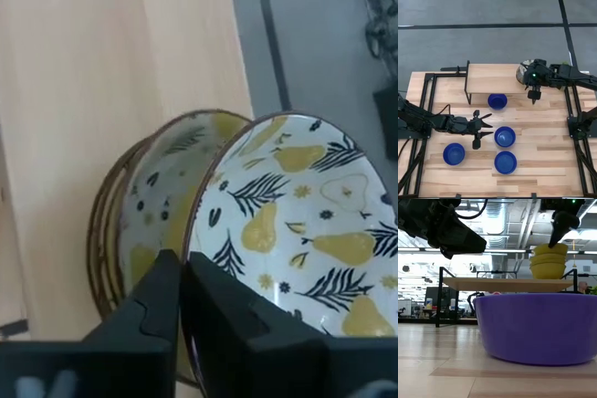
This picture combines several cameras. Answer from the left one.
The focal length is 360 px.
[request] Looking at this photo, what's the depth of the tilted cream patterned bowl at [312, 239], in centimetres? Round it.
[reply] Close to 17cm.
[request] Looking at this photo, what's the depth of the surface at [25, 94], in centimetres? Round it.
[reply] Close to 18cm.
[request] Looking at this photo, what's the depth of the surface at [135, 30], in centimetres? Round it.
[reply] Close to 23cm.
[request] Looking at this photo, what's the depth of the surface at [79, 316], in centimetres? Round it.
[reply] Close to 18cm.
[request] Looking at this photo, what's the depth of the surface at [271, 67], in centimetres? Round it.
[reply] Close to 178cm.
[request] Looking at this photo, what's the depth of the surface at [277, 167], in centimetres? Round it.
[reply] Close to 16cm.
